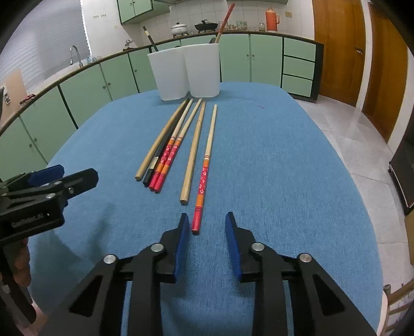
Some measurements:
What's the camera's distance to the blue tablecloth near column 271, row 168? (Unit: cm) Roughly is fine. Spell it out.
Sixteen centimetres.
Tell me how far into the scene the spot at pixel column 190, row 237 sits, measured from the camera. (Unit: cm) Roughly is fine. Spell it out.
Twelve centimetres.
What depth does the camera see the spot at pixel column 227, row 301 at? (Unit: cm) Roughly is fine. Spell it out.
Eight centimetres.
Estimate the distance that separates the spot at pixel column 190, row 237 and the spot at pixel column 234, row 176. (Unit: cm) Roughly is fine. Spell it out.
Seven centimetres.
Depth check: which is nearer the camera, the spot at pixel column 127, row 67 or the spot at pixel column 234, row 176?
The spot at pixel column 234, row 176.
